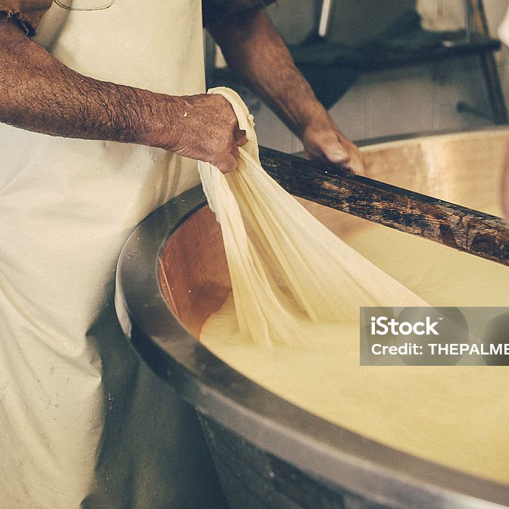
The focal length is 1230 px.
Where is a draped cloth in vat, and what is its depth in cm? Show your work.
Pixel: (285, 251)
Opposite edges: (210, 90), (341, 318)
Size in the image = √((341 − 210)² + (318 − 90)²) = 263 px
Physical size ≈ 33.3 cm
Distance from the camera = focal length × physical size / size in the image = 1230 × 33.3 / 263 = 155.7 cm
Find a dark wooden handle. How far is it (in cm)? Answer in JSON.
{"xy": [437, 222], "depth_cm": 148.7}
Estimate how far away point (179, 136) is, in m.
1.49
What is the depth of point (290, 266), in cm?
157.9
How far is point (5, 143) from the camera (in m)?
1.56
